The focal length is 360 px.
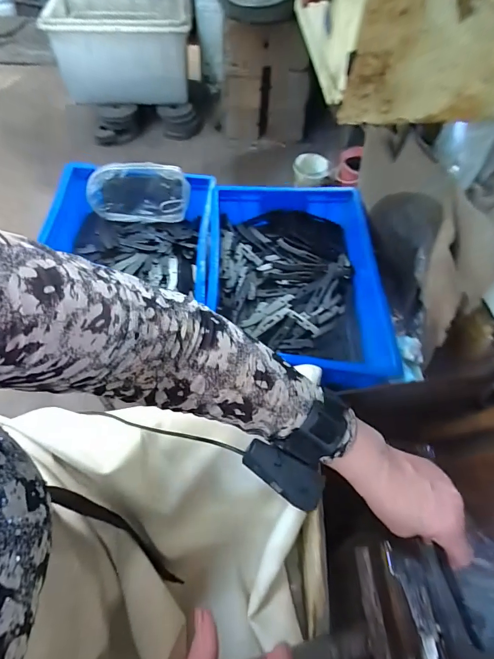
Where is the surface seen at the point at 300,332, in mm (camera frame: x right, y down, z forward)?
(98, 5, 665)

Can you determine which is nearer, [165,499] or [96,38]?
[165,499]

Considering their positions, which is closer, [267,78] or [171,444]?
[171,444]

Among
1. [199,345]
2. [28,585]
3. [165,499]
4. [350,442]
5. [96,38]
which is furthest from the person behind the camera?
[96,38]

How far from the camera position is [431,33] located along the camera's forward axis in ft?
1.053

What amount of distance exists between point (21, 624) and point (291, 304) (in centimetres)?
58.7

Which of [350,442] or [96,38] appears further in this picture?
[96,38]

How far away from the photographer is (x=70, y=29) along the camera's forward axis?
5.580 ft

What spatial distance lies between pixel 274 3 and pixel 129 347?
1876 mm

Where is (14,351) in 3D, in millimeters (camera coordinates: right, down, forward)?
(-119, 11, 185)

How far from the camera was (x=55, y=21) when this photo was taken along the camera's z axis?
1.674 metres

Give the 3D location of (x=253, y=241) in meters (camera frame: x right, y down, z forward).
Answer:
(0.014, -0.183, 0.752)

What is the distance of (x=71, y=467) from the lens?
0.350m

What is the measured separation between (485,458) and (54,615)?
0.458 metres

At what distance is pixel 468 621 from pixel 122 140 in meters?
2.370

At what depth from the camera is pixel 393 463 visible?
0.348 meters

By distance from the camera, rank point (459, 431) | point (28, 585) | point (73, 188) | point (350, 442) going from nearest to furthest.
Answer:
1. point (28, 585)
2. point (350, 442)
3. point (459, 431)
4. point (73, 188)

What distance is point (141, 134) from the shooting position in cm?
204.7

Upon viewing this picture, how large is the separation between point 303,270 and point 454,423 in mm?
384

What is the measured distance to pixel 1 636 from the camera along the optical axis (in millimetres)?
176

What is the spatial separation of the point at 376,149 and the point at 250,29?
5.816ft

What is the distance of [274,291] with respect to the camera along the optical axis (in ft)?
2.330

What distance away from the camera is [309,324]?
2.197ft
